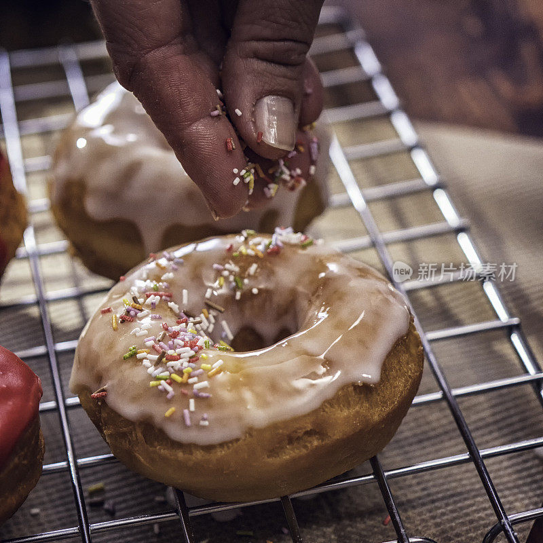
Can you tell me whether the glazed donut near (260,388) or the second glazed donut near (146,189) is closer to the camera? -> The glazed donut is nearer.
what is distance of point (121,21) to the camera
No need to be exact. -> Somewhere near 28 cm.
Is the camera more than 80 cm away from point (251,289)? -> No
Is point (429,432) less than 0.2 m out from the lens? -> No
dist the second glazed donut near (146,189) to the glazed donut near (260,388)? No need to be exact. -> I'd say 9 cm.
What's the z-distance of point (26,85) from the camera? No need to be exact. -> The depth is 45 cm.
